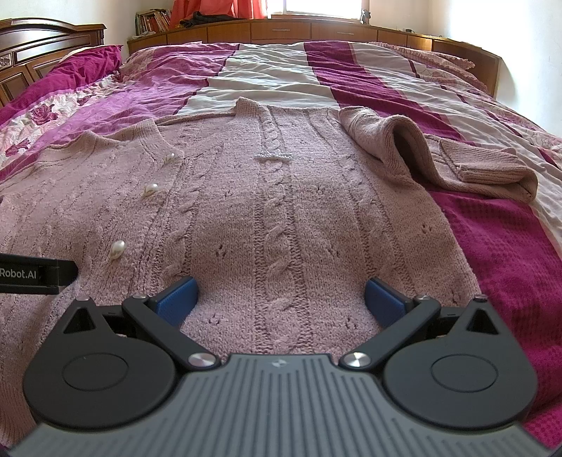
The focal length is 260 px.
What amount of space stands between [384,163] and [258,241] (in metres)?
0.125

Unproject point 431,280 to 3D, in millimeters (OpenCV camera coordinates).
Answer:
(89, 36, 134)

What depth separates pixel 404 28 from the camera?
213.9 cm

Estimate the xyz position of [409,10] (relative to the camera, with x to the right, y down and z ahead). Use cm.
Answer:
(146.2, -237.5, 199.9)

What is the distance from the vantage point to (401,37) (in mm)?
1859

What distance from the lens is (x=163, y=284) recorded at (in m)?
0.136

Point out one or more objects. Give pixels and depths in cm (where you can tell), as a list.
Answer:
- striped bedspread (266,73): 67.2 cm
- wooden headboard (42,49)

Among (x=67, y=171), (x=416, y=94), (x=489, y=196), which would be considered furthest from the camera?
(x=416, y=94)

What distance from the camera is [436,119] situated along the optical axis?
1.133 ft

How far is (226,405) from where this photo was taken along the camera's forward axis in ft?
0.134

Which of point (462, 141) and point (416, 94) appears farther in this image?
point (416, 94)

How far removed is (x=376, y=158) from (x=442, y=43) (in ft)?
7.746

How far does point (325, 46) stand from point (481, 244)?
1042mm

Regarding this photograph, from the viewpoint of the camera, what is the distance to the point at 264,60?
813mm

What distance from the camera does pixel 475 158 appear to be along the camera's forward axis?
23.0 cm

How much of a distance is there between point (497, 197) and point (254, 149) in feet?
0.872

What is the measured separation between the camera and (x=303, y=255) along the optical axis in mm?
154

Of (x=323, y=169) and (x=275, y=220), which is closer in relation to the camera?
(x=275, y=220)
